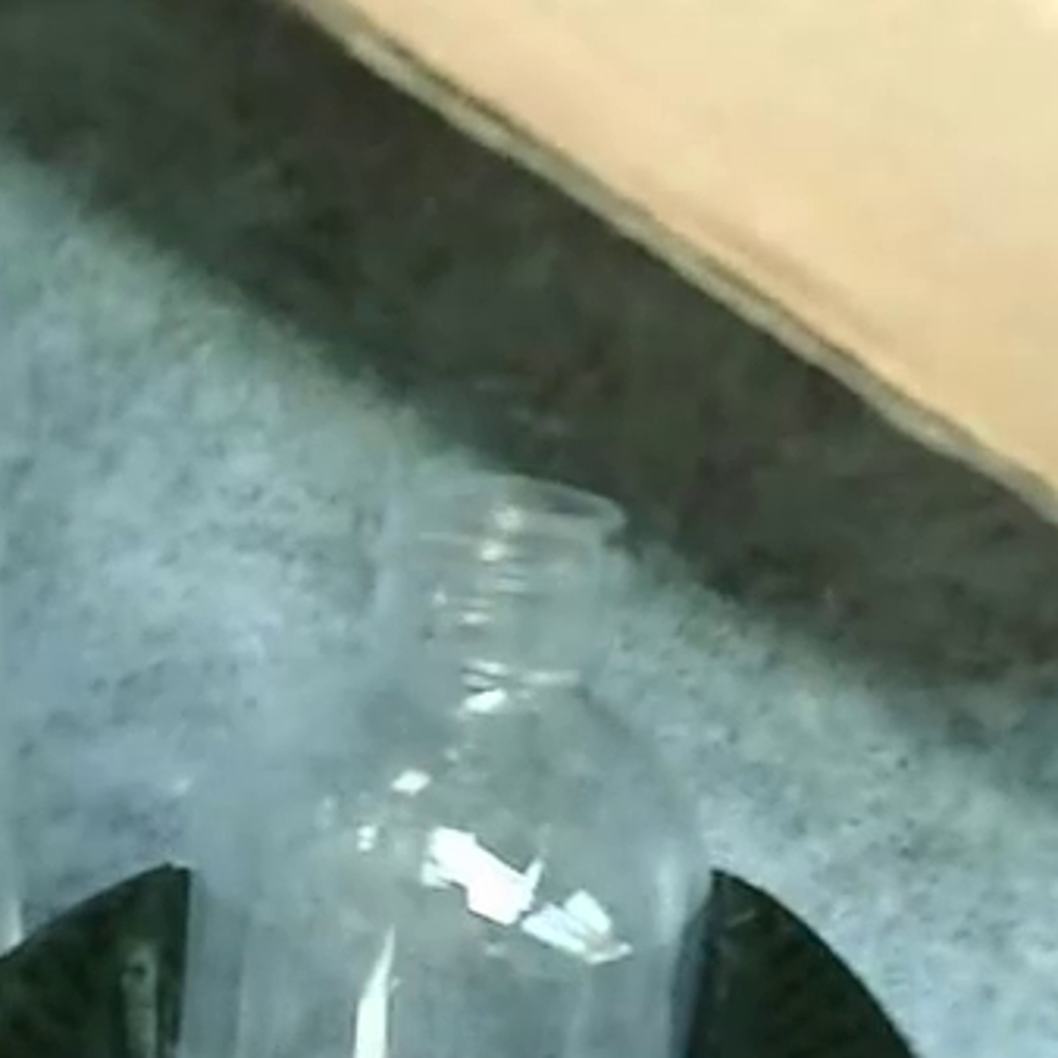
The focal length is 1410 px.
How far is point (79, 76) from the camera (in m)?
0.111
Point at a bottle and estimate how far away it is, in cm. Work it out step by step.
Location: (449, 868)
Edges: (197, 925), (667, 967)
Size in pixels = √((667 − 197)² + (967 − 925)²) = 472 px
Real size ≈ 4.1 cm
Distance from the camera = focal length × real size ÷ size in pixels = 1410 × 4.1 ÷ 472 = 12.2 cm
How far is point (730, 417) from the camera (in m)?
0.119
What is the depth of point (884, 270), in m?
0.113
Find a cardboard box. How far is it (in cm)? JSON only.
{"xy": [978, 145], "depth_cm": 11.0}
